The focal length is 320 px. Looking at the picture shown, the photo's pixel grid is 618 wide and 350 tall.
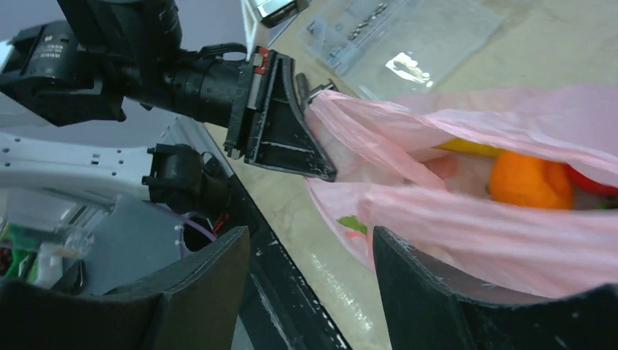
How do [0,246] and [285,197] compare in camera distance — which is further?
[0,246]

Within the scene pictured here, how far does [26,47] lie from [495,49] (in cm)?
50.8

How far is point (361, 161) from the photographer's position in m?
0.284

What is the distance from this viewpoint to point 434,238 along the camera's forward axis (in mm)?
265

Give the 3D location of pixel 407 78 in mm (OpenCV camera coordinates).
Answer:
(136, -150, 467)

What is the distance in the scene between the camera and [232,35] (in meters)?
0.680

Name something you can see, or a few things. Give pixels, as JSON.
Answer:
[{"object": "bag", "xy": [474, 226]}]

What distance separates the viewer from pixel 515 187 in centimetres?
28.5

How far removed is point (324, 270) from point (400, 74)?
309mm

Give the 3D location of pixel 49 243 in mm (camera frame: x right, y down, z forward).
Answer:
(-609, 148, 718)

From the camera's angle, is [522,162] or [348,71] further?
[348,71]

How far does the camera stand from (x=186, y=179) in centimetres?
44.1

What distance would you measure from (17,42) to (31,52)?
1.02 inches

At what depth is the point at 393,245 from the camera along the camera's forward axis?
0.116m

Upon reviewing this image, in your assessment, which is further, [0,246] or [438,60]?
[0,246]

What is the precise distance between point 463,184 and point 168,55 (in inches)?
12.91

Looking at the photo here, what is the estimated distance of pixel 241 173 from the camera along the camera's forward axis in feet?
1.870

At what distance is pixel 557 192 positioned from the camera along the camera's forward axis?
28.3 cm
